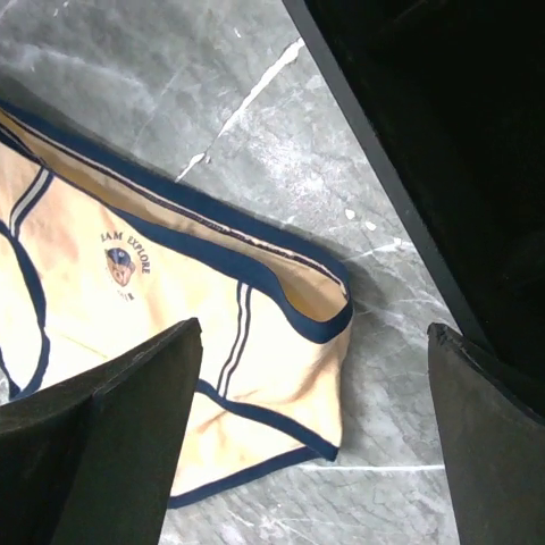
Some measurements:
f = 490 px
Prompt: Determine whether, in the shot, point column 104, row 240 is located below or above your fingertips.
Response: above

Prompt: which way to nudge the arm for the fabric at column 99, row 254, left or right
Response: left

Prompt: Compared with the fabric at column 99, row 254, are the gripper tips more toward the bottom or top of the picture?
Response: bottom

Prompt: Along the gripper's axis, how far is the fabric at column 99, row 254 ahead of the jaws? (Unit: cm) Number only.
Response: 10.9

